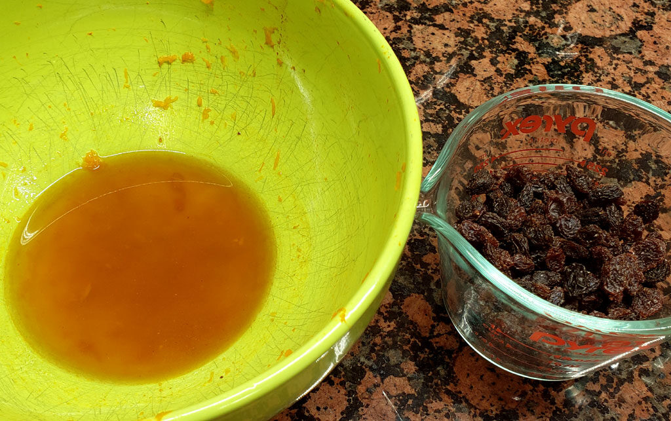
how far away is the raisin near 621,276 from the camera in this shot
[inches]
About 10.9 inches
